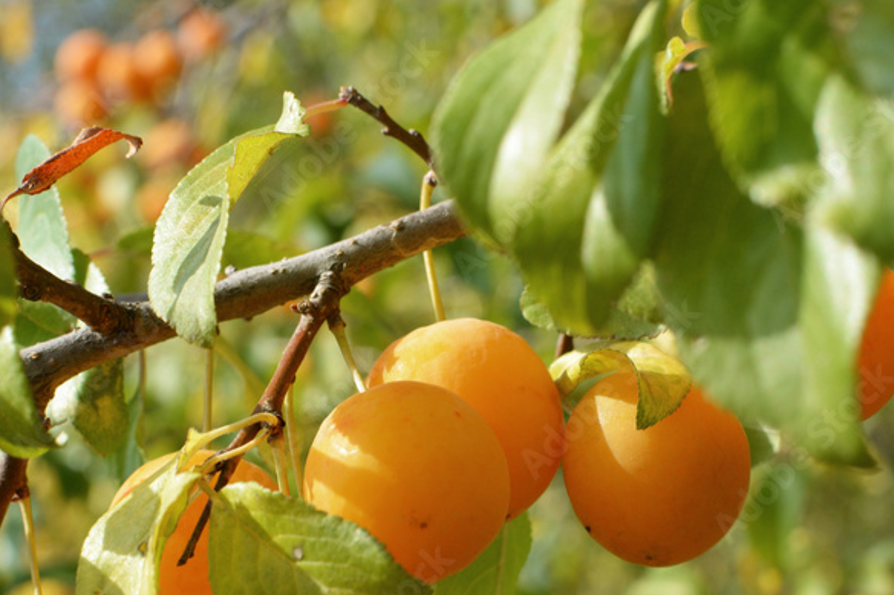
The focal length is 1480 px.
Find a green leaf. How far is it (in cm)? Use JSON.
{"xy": [760, 297], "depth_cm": 16.4}
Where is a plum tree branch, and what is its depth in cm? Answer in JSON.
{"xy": [153, 331], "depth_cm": 23.0}
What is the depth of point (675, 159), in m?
0.173
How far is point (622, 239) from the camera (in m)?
0.166
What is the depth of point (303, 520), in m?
0.193
